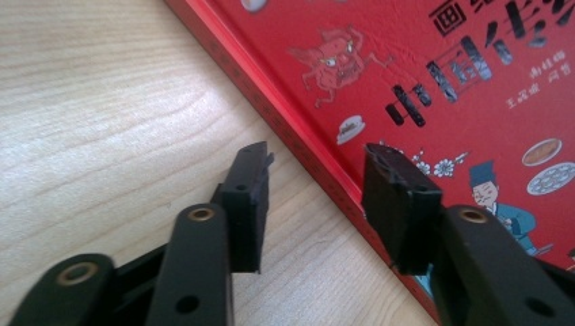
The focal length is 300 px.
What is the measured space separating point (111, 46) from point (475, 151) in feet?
0.424

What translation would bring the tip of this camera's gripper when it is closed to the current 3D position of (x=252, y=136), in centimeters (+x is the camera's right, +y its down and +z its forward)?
(-2.3, -1.2, 0.3)

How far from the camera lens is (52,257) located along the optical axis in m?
0.077

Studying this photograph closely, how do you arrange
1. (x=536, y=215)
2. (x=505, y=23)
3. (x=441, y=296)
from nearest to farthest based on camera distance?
(x=441, y=296) < (x=505, y=23) < (x=536, y=215)

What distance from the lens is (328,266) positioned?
120 millimetres

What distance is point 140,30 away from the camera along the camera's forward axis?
0.101 m

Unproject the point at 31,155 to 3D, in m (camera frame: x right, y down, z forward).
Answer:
(-0.069, -0.002, 0.079)

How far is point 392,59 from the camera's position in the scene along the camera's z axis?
9.7 centimetres

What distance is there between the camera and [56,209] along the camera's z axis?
0.079m

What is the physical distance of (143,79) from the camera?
9.8 centimetres

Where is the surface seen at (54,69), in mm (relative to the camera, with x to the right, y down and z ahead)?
(-68, -27, 86)

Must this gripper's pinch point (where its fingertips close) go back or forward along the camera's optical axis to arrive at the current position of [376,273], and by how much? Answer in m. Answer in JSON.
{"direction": "forward", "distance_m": 0.020}

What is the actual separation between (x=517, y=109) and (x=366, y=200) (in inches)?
2.33

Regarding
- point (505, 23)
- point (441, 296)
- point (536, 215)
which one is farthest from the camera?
point (536, 215)

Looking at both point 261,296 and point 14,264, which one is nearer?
point 14,264

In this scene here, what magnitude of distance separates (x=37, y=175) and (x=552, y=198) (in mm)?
167

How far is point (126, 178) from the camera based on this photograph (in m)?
0.089

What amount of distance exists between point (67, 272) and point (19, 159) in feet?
0.142

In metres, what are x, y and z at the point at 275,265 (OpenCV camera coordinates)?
(-0.004, 0.038, 0.108)

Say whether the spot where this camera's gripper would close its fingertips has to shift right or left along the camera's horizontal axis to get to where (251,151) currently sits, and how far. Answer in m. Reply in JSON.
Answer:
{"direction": "left", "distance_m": 0.022}

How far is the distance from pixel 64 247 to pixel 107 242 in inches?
0.39

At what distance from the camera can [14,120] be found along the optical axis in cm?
7.9

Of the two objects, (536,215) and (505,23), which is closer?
(505,23)

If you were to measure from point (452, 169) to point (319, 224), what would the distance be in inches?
2.16

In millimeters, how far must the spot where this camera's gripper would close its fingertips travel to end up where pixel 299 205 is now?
18

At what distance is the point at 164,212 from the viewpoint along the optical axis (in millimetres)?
93

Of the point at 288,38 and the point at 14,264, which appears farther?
the point at 288,38
